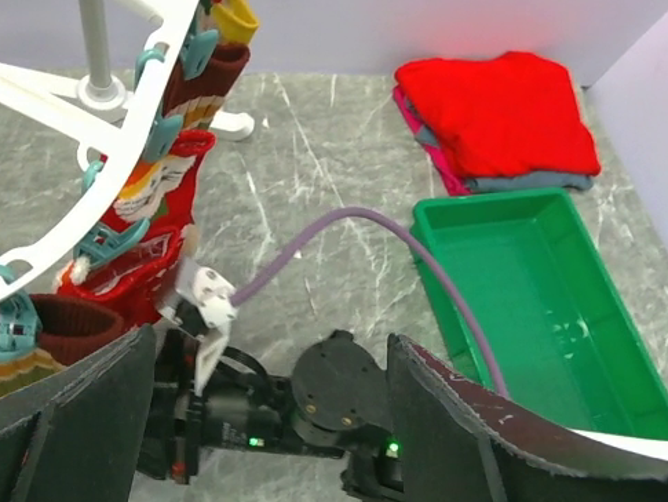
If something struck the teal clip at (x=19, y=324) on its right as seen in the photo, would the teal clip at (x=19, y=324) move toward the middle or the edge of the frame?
The edge.
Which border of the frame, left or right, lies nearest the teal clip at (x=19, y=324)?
Left.
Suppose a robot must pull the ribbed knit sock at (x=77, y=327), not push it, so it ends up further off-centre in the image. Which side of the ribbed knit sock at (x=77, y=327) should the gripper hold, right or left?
Left.
